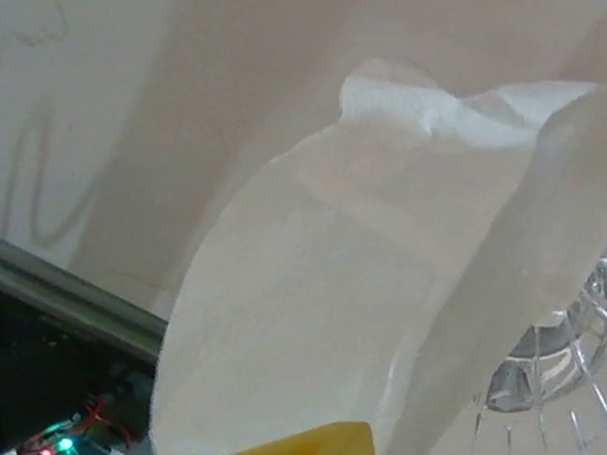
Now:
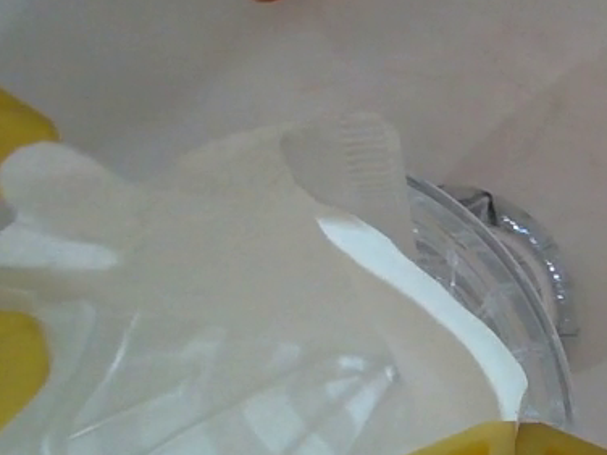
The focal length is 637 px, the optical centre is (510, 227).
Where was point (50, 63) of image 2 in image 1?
[204, 53]
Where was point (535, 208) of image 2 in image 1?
out of view
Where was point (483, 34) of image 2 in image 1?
out of view
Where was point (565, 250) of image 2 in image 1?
out of view
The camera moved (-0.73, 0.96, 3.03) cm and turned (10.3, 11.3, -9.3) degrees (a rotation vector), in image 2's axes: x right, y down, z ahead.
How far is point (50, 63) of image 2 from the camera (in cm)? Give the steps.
Same point in image 1: (204, 53)
Lens distortion: small
Without the rotation = (204, 53) rotated by (-10.3, -11.3, 9.3) degrees = (76, 97)
Disparity in y = 97 - 63 = 34 px
Pixels from centre = 97 - 227 = -130 px
Depth = (focal length * move down - pixels from centre * move ahead) / disparity = (637 * 0.96 - (-130) * 3.03) / 34 = (611.52 - (-393.9)) / 34 = 1005.42 / 34 = 29.6 cm
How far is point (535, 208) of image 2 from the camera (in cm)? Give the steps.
Same point in image 1: out of view, so can't triangulate
Depth by eye ≈ 28.0 cm
